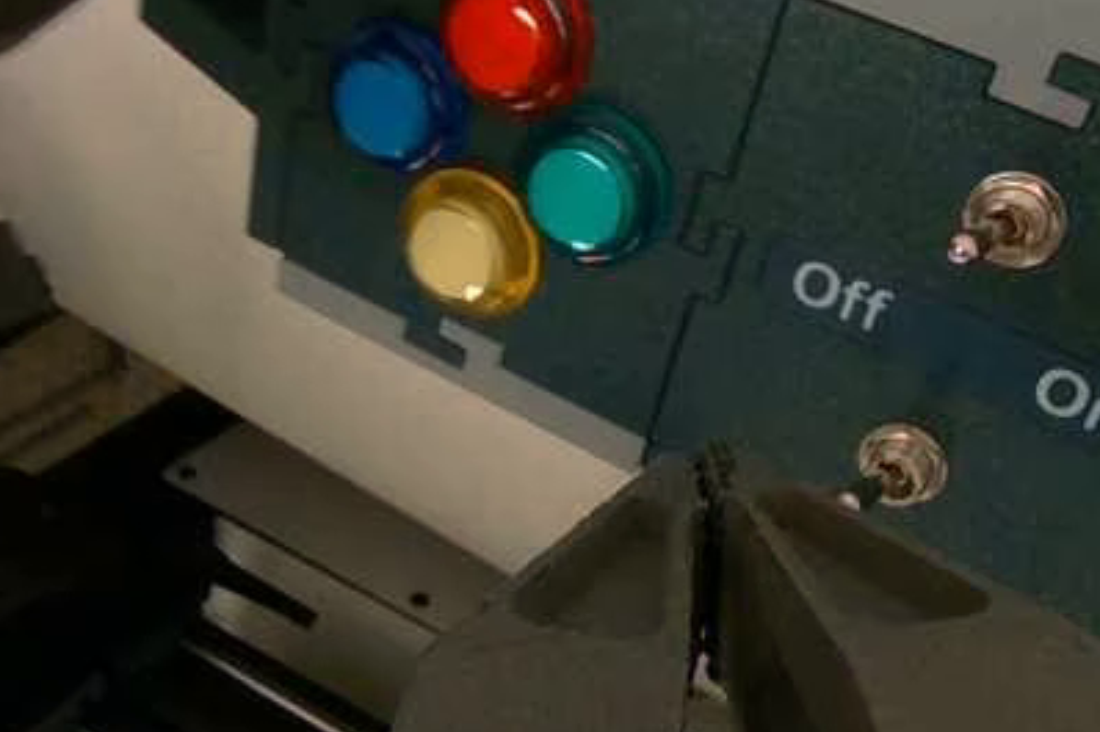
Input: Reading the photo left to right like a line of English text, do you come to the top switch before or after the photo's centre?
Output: after
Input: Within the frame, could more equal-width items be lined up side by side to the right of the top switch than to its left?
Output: no
